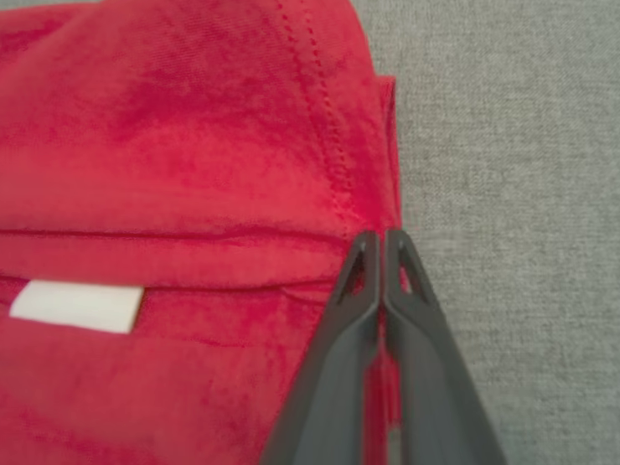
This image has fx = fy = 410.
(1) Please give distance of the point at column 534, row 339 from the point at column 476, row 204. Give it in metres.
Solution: Around 0.038 metres.
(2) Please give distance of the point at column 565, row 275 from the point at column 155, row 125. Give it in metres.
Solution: Around 0.117 metres.
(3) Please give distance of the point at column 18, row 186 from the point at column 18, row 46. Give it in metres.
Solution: Around 0.045 metres.
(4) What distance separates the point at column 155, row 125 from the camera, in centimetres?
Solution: Looks like 11.6 centimetres.
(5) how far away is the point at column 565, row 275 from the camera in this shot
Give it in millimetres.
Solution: Depth: 102 millimetres.
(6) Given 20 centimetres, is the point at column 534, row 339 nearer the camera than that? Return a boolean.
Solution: true
